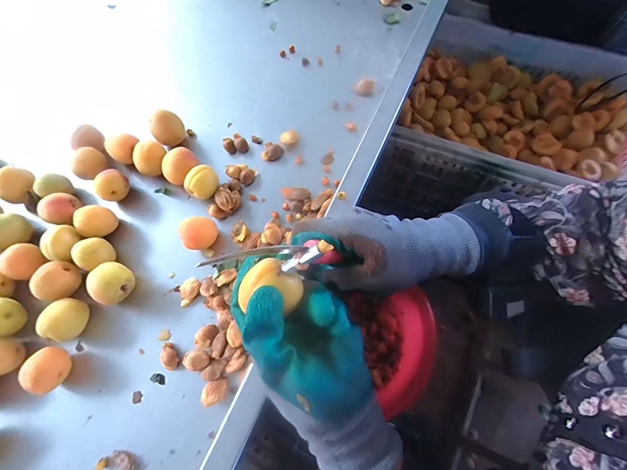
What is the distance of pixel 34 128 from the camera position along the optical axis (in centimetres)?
51.4

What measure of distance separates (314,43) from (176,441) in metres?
0.575

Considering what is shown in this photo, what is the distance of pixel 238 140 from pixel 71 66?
380mm

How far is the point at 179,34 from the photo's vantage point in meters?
0.531

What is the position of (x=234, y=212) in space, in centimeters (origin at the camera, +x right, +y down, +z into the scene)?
(-10.6, -3.0, 41.8)

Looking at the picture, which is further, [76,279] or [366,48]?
[366,48]

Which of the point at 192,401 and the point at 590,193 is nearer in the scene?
the point at 590,193

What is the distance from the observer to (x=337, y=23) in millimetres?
516

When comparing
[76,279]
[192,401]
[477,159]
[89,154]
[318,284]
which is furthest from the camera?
[477,159]

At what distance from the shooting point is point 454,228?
0.265 m

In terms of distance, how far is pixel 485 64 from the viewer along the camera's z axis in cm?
69.5

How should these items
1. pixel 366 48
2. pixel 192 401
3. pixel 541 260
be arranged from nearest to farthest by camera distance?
1. pixel 541 260
2. pixel 192 401
3. pixel 366 48

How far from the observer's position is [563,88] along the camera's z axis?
684mm

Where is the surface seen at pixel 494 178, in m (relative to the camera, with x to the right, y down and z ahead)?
(0.366, -0.114, 0.626)

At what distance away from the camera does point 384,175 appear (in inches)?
30.15

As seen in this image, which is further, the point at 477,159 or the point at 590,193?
the point at 477,159

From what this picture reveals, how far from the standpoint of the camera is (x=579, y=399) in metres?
0.246

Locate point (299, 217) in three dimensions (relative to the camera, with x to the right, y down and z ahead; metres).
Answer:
(-0.017, -0.023, 0.398)

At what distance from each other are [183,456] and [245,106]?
0.450m

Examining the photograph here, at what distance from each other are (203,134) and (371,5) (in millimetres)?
366

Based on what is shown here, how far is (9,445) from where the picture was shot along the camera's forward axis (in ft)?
1.116

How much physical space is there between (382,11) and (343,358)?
0.567 metres

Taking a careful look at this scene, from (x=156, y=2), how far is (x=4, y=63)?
0.292 metres
